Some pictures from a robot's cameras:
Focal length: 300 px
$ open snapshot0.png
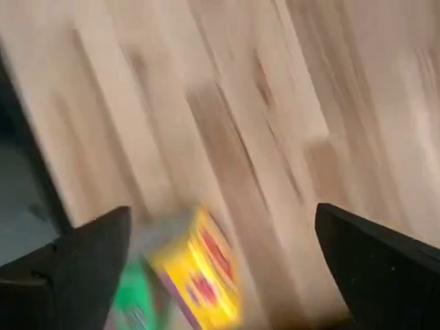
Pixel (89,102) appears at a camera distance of thirty-three centimetres.
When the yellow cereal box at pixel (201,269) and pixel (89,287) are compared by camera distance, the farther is the yellow cereal box at pixel (201,269).
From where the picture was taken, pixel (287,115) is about thirty-three centimetres away.
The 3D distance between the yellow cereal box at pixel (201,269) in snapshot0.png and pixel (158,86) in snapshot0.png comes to twenty-one centimetres.
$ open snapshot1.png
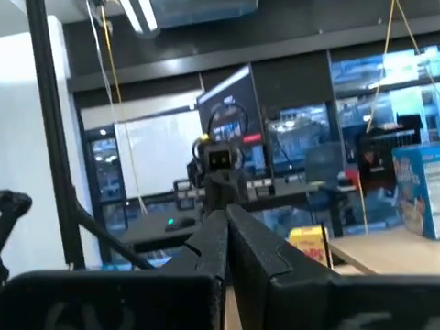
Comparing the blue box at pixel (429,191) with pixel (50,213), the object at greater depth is pixel (50,213).
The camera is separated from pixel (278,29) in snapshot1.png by three hundred sixty-eight centimetres.
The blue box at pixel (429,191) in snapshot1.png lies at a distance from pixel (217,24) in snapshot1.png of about three hundred seventy-three centimetres.
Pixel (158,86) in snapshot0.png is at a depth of thirty-three centimetres.
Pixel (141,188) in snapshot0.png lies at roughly thirty-four centimetres from the camera.
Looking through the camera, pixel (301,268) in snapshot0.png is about thirty-five centimetres away.
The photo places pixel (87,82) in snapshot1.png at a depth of three hundred fifty-eight centimetres.
